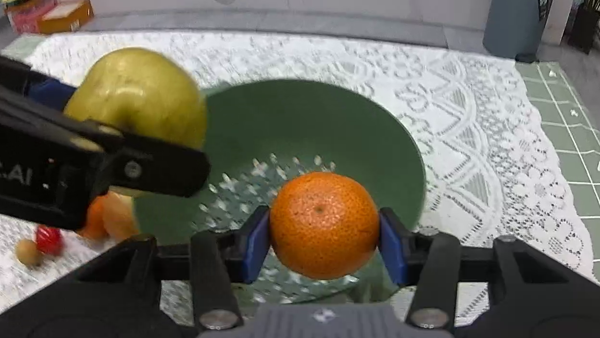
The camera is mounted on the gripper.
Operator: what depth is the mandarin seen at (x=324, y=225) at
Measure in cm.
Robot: 12.3
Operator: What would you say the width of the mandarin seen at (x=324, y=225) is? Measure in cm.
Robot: 4.1
